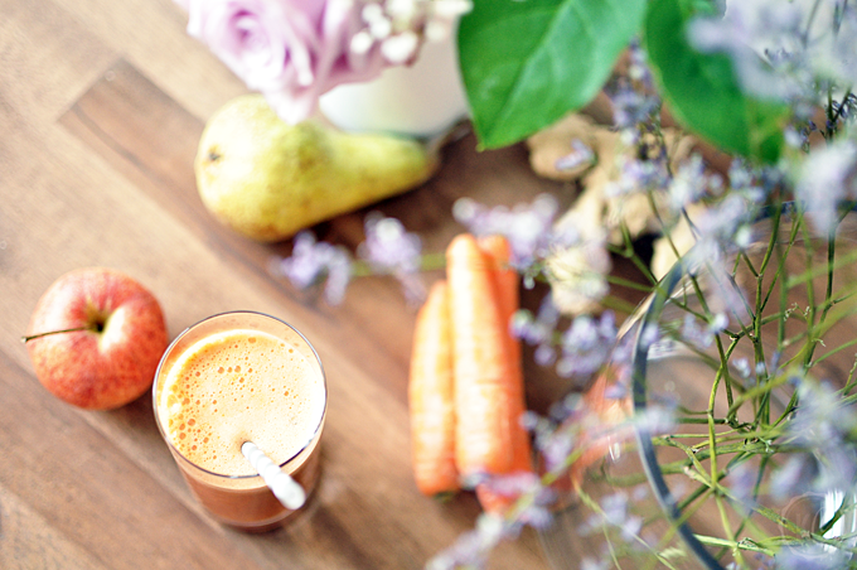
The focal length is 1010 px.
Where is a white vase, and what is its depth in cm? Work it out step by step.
Location: (403, 97)
Edges: (327, 117), (461, 82)
Span in pixels = √((461 - 327)² + (117 - 82)²) = 138 px
Real span ≈ 7.3 cm
Depth = focal length · real span / span in pixels = 1010 · 7.3 / 138 = 53.4 cm
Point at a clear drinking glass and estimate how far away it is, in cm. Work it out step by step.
Location: (248, 488)
Edges: (238, 312), (256, 531)
Span in pixels = √((256 - 238)² + (531 - 312)²) = 220 px
Real span ≈ 10.4 cm
Depth = focal length · real span / span in pixels = 1010 · 10.4 / 220 = 47.7 cm
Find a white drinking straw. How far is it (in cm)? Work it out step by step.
Location: (275, 477)
Edges: (243, 443), (301, 506)
Span in pixels = √((301 - 243)² + (506 - 443)²) = 86 px
Real span ≈ 3.6 cm
Depth = focal length · real span / span in pixels = 1010 · 3.6 / 86 = 42.3 cm
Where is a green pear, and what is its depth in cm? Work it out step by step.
Location: (298, 170)
Edges: (194, 168), (436, 168)
Span in pixels = 436 - 194 = 242 px
Real span ≈ 12.8 cm
Depth = focal length · real span / span in pixels = 1010 · 12.8 / 242 = 53.4 cm
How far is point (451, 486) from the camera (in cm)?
53.0
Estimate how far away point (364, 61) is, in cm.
45.8
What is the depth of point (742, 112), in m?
0.352
